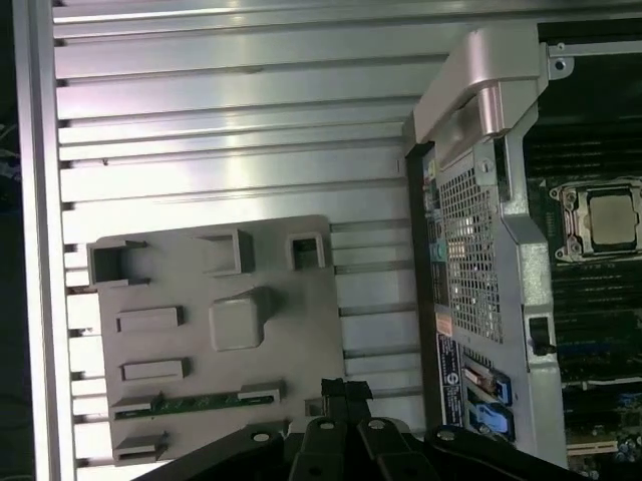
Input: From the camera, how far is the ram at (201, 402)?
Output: 0.351 m.
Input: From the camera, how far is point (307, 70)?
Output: 0.382 m.
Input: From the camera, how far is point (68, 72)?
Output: 0.376 m.
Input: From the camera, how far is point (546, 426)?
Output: 0.204 m.
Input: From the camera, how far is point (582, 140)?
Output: 0.363 m.
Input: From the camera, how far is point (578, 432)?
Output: 0.349 m.
